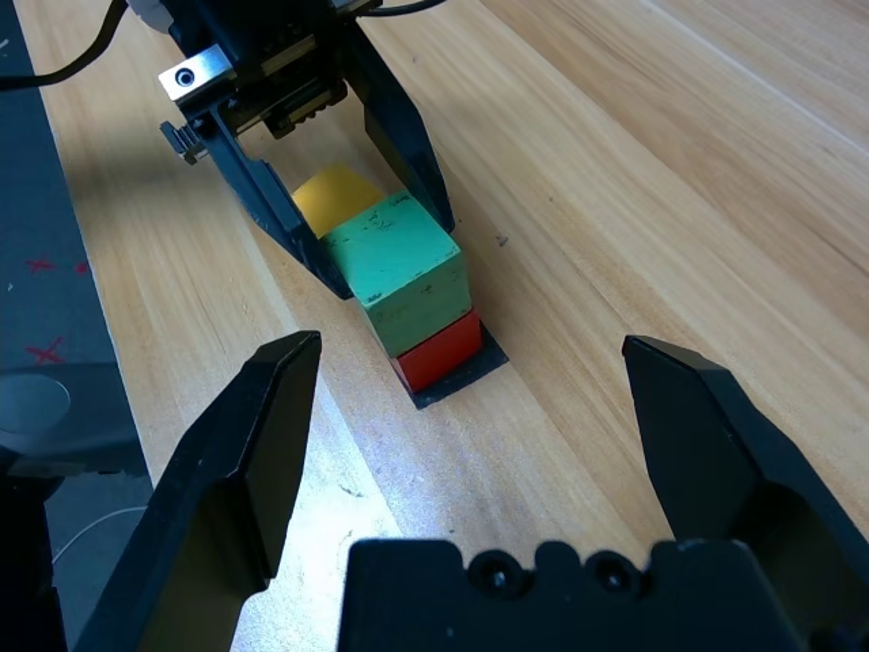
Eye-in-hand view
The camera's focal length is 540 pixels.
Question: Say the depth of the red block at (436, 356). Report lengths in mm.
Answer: Around 242 millimeters

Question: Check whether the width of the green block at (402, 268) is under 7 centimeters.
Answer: Yes

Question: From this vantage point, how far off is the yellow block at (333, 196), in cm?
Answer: Around 26.6 centimeters

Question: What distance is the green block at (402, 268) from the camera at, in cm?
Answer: Around 19.5 centimeters

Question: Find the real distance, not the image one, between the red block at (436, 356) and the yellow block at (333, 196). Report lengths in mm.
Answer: Around 96 millimeters

